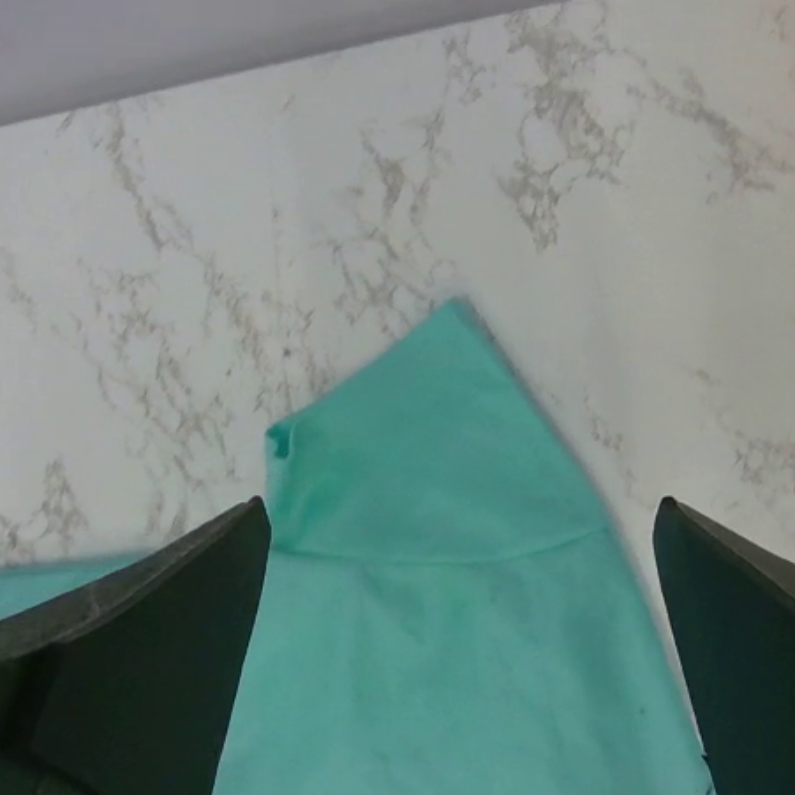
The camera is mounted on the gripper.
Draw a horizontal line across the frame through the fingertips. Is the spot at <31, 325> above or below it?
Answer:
Above
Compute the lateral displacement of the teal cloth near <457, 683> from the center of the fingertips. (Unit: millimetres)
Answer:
Left 3 mm
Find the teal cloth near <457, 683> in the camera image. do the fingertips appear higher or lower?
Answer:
Higher
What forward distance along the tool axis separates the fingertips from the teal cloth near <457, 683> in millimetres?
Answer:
47 mm
